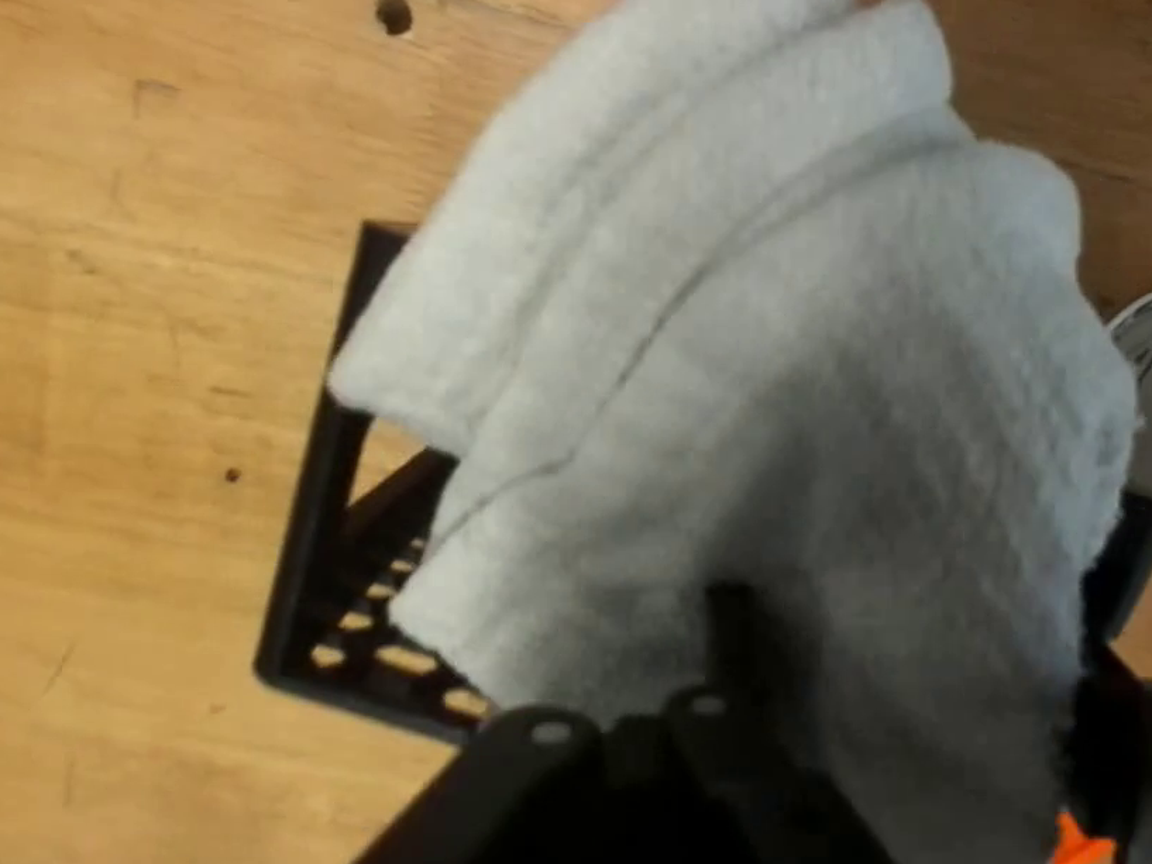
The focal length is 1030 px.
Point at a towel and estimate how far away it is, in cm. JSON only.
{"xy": [728, 326], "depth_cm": 13.2}
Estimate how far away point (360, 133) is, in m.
0.272
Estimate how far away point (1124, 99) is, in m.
0.269
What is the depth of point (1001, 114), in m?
0.270
